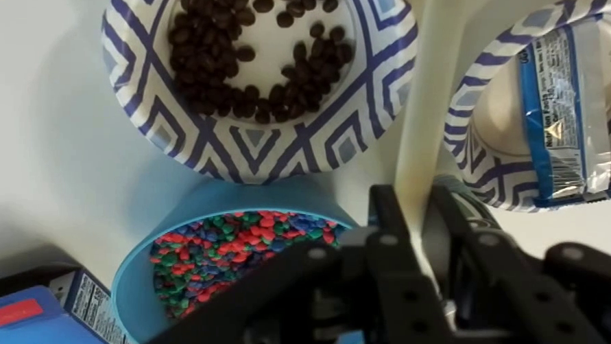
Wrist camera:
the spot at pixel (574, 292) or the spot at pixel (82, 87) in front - the spot at pixel (574, 292)
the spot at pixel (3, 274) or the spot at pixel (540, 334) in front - the spot at pixel (540, 334)
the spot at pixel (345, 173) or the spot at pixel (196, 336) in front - the spot at pixel (196, 336)
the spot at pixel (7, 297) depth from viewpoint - 13 inches
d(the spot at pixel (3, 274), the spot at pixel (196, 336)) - 14 inches
